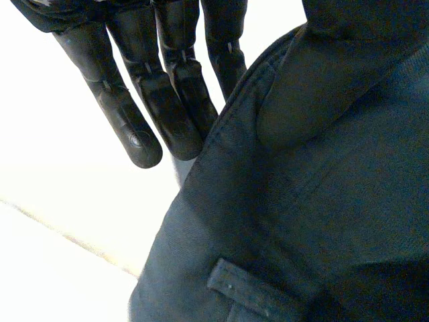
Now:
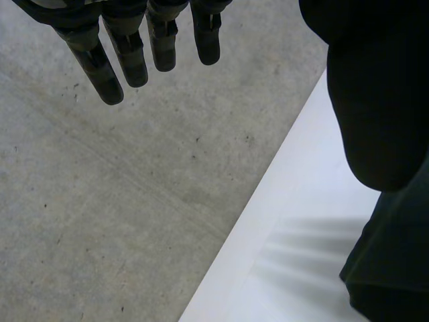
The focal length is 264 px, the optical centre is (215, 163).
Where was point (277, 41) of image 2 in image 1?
out of view
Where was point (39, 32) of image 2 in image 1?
out of view
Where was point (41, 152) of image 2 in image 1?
out of view
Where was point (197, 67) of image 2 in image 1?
out of view
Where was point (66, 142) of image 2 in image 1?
out of view
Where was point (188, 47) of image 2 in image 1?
out of view
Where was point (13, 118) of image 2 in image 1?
out of view
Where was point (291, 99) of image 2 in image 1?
out of view
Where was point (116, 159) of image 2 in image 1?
out of view
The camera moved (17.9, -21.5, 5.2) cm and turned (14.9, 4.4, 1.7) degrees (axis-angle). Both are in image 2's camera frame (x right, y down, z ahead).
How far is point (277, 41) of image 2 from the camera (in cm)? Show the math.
Match in image 1: out of view, so can't triangulate
Depth: about 68.7 cm
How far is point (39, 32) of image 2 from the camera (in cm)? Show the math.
Match in image 1: out of view, so can't triangulate
Depth: about 52.0 cm
